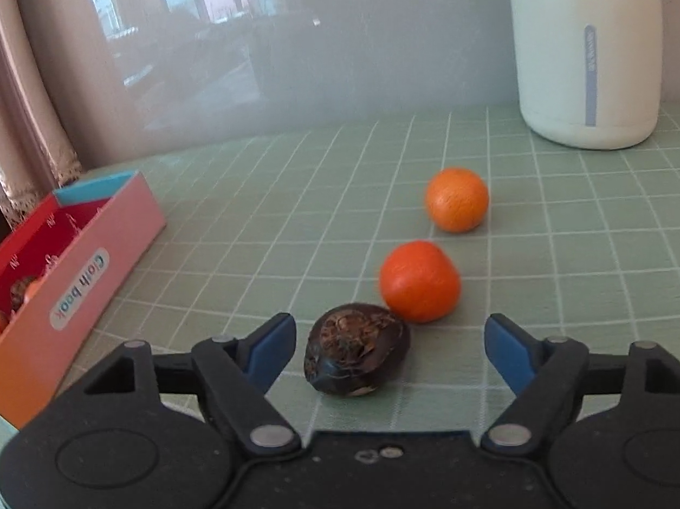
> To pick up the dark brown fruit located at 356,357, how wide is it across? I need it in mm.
43 millimetres
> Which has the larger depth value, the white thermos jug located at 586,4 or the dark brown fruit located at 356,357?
the white thermos jug
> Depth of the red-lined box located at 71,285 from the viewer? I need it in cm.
21.9 centimetres
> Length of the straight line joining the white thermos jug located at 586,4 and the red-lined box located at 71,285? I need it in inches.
16.4 inches
